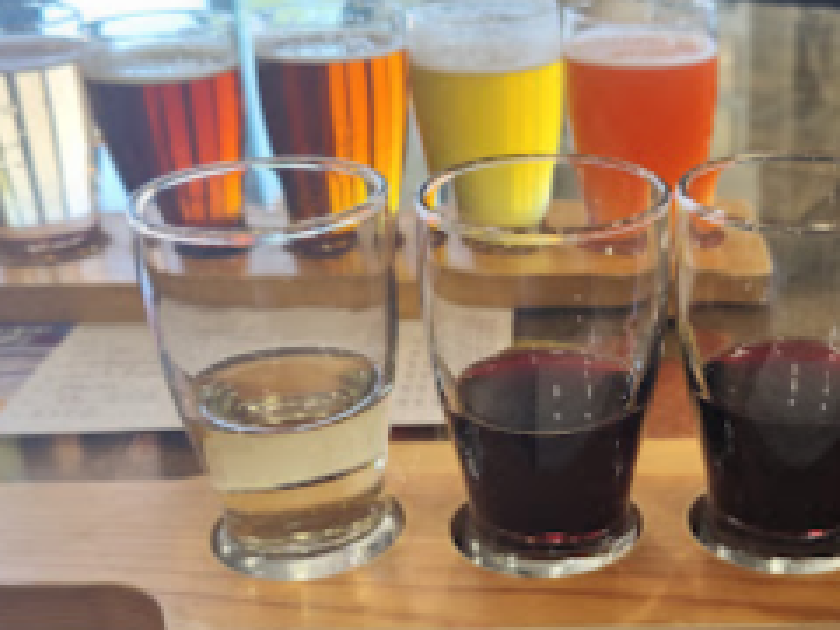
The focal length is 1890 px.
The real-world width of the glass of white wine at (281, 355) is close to 59 millimetres.
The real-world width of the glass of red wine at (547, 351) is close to 57 millimetres.
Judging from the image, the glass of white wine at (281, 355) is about 106 millimetres long.
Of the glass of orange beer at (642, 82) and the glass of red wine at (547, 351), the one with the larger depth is the glass of orange beer.
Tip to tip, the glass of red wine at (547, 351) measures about 105 millimetres.
